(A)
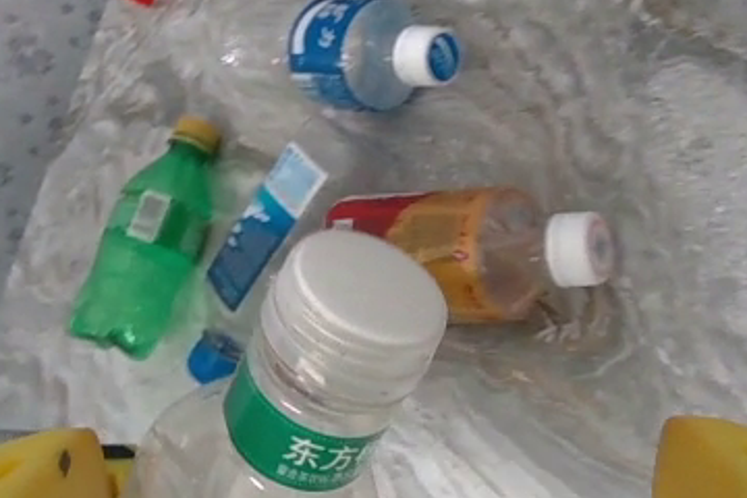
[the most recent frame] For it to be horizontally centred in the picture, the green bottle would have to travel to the right.
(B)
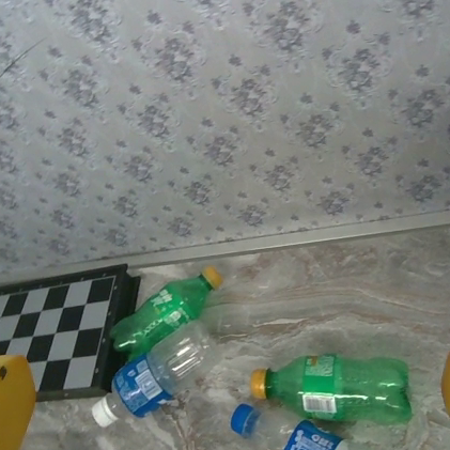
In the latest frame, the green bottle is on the right.
